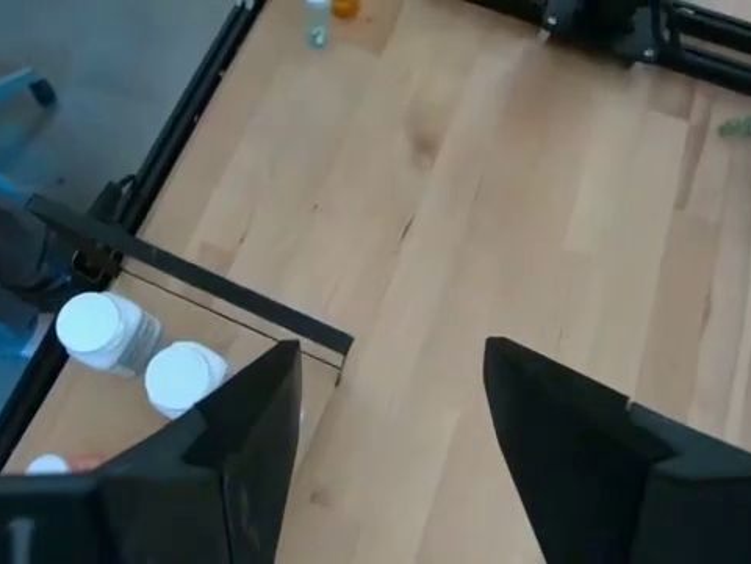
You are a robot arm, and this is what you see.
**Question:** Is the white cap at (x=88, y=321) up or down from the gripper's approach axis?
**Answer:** Down.

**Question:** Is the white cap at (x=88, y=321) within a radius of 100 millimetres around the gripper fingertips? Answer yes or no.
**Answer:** No.

